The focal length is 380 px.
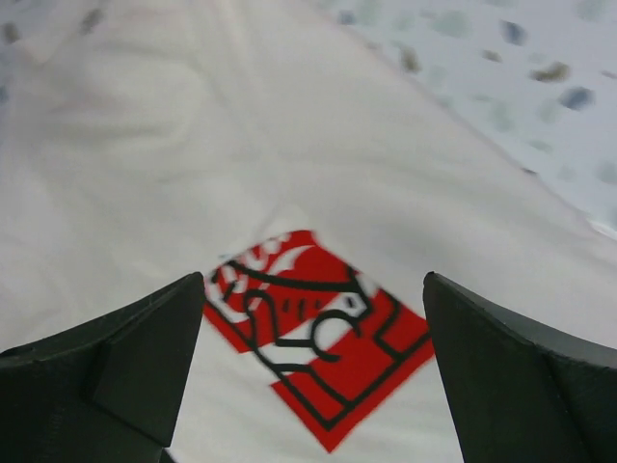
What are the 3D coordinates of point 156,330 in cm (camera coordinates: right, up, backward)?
(-4.5, -2.6, -10.5)

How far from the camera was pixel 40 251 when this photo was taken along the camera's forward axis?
0.357 meters

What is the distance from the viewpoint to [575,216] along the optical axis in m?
0.236

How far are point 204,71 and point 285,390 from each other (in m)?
0.258

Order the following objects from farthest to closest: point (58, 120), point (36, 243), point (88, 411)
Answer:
point (36, 243) > point (58, 120) > point (88, 411)

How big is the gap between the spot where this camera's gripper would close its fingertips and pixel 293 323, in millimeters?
156

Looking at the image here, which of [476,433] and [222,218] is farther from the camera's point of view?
[222,218]

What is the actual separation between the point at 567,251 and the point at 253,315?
0.746ft

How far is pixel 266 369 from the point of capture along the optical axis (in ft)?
1.009

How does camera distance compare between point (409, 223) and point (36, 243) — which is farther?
point (36, 243)

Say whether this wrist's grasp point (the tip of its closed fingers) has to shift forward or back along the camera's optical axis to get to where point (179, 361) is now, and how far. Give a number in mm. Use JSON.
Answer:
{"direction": "back", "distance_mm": 27}

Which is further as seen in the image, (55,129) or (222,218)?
(55,129)

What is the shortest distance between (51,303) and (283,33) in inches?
12.81

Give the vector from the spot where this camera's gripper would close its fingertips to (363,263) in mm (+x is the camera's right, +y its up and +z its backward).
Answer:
(36, -1, -125)

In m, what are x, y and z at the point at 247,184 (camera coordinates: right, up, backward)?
(-0.053, 0.041, -0.292)

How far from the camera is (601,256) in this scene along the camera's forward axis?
0.235 meters

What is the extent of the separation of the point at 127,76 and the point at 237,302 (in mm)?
206

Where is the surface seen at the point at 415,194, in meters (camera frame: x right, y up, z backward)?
(0.068, 0.029, -0.259)

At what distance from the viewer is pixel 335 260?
28.1 cm

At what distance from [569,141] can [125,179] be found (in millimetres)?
331

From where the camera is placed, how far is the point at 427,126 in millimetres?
252

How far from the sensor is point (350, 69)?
0.261 m

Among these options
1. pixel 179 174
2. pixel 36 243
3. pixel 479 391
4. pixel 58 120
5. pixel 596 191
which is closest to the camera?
pixel 479 391

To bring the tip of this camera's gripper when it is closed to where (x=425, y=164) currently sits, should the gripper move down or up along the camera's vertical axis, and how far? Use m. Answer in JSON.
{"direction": "up", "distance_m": 0.067}

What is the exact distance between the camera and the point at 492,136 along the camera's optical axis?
0.796 feet

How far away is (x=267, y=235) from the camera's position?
11.52 inches

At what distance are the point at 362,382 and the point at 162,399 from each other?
204 millimetres
